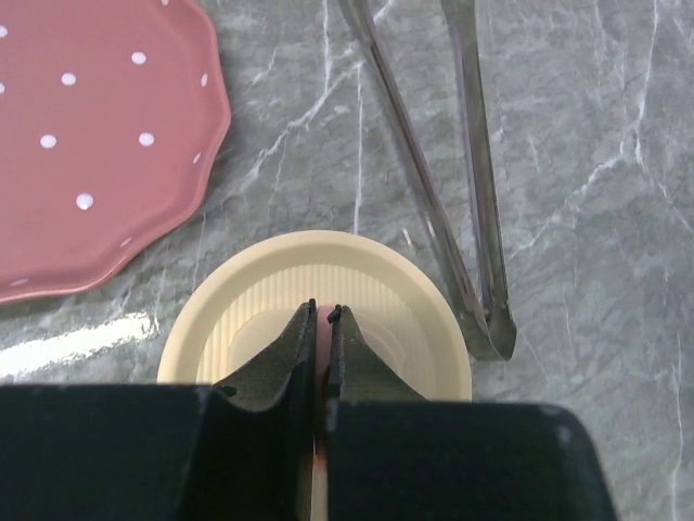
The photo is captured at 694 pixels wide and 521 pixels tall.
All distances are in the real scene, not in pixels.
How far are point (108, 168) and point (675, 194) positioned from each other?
0.375m

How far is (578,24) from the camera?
32.1 cm

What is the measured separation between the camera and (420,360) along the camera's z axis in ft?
0.534

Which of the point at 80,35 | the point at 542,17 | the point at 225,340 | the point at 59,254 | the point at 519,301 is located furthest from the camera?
the point at 542,17

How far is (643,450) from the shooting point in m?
0.260

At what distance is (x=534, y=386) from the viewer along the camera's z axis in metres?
0.247

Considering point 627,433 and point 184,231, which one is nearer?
point 184,231

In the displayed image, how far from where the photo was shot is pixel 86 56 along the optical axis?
0.669 feet

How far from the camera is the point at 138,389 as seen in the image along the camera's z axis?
0.034 metres

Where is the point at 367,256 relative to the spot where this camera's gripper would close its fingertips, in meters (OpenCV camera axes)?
(0.014, -0.020, 0.012)

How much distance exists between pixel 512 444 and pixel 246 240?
19.9 cm

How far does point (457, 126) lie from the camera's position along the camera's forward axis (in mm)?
270

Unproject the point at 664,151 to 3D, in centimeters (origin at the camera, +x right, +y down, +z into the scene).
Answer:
(24.2, -8.5, 31.9)

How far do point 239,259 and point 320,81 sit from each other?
14.6 cm

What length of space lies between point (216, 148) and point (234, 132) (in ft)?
0.110

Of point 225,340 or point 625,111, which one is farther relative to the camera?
point 625,111

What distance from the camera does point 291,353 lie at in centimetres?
9.8

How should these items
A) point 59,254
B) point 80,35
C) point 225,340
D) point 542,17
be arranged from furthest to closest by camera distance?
point 542,17, point 80,35, point 59,254, point 225,340

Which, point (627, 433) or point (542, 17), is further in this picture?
point (542, 17)

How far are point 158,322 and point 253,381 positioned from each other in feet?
0.451

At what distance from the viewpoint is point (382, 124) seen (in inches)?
10.02

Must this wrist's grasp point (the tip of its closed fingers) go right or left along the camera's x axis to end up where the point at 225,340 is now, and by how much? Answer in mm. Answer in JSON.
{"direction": "left", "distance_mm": 37}

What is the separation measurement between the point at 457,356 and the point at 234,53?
20.0cm

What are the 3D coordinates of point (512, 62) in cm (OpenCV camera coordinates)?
(11.7, -14.0, 29.4)

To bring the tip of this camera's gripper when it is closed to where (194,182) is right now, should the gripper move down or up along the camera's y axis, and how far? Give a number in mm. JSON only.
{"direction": "up", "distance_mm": 55}

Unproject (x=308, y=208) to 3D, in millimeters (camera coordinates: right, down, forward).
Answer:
(-20, -29, 231)

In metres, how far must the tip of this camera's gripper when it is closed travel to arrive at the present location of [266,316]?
0.023
